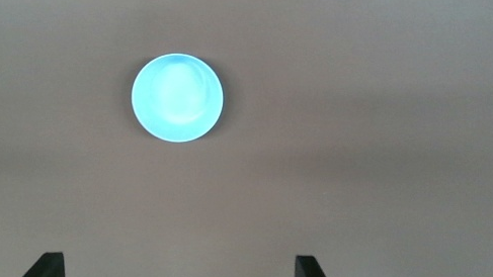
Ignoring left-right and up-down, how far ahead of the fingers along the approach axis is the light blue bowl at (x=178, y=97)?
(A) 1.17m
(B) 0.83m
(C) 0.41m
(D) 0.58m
C
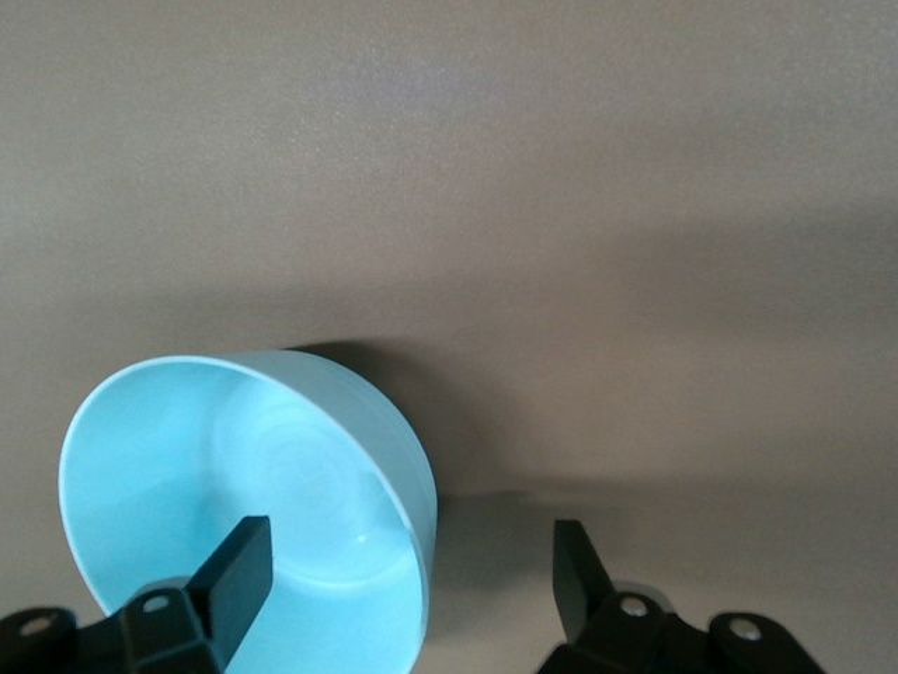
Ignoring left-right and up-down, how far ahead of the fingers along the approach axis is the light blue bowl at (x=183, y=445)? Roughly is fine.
0.04m
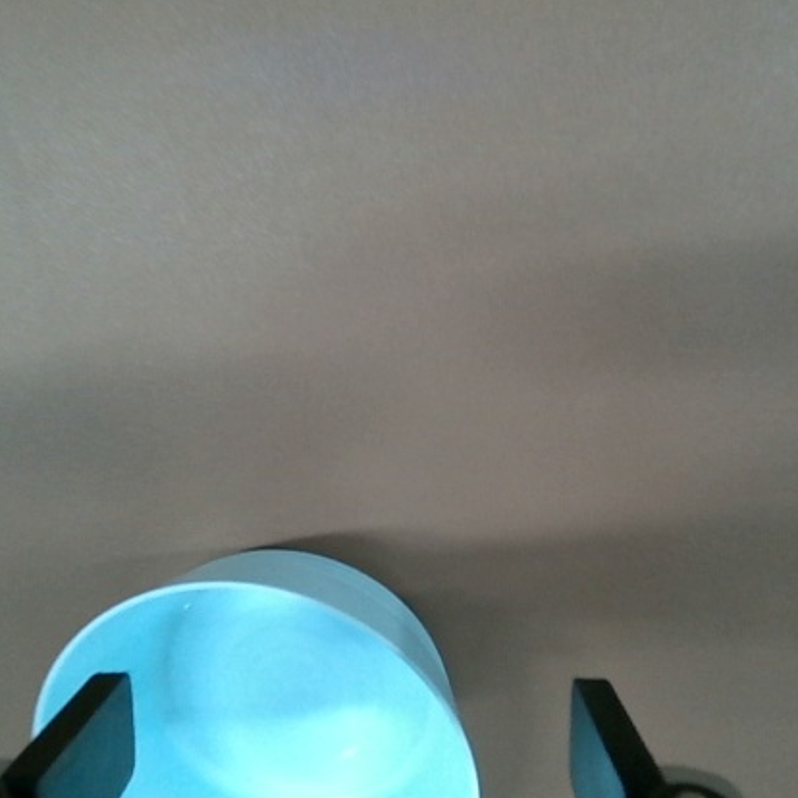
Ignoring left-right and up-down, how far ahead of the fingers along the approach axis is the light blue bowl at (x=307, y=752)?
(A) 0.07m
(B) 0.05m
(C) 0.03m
A
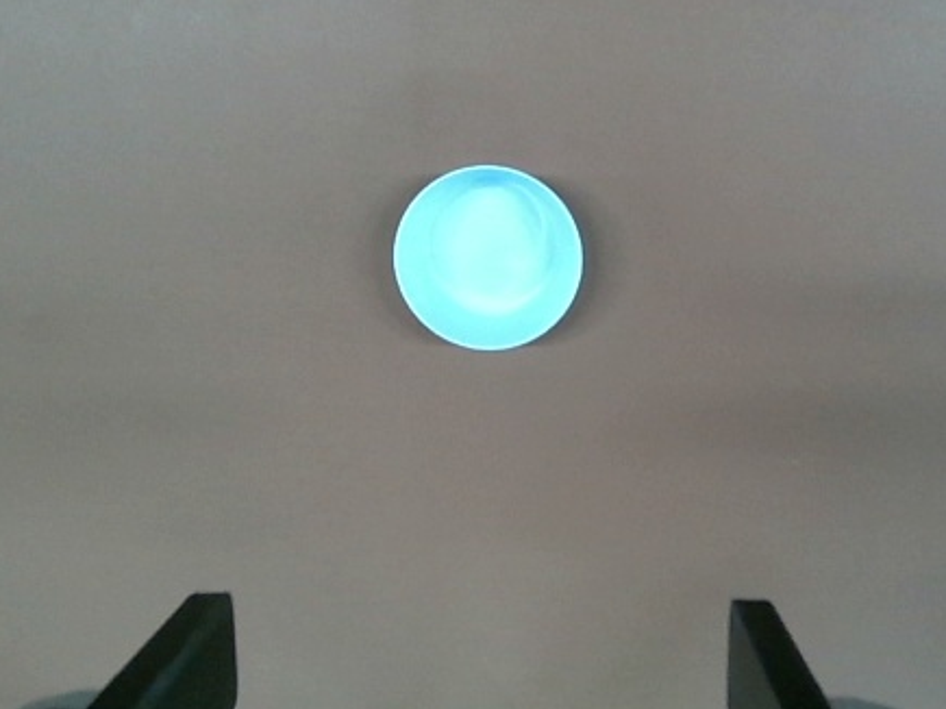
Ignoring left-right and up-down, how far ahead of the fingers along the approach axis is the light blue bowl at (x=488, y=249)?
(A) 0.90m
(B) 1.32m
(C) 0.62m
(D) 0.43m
D
